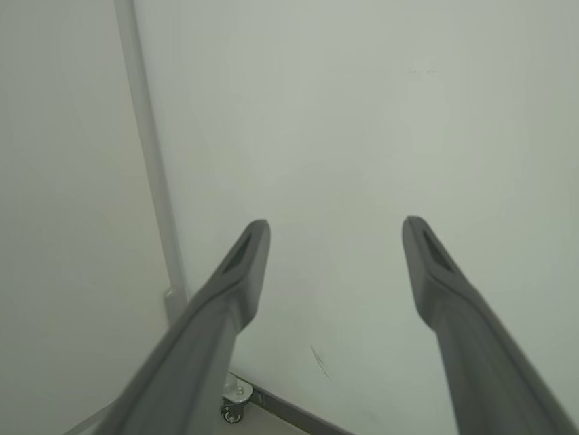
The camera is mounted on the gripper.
The pale wall at (x=494, y=109) sits 0.297 m from the camera.
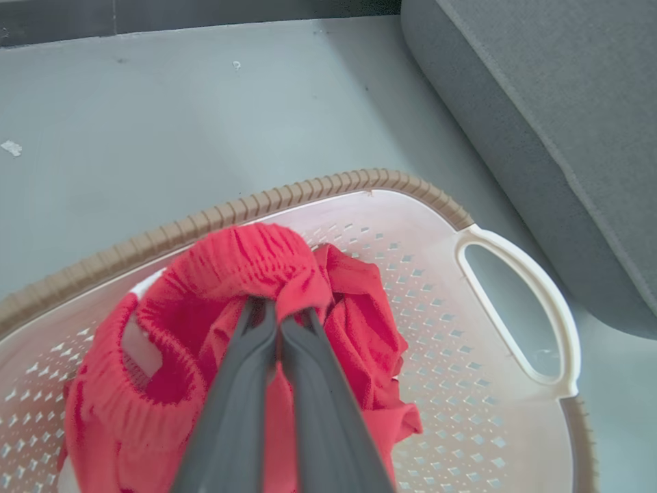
Point (x=58, y=98) sits 0.268 m from the camera.
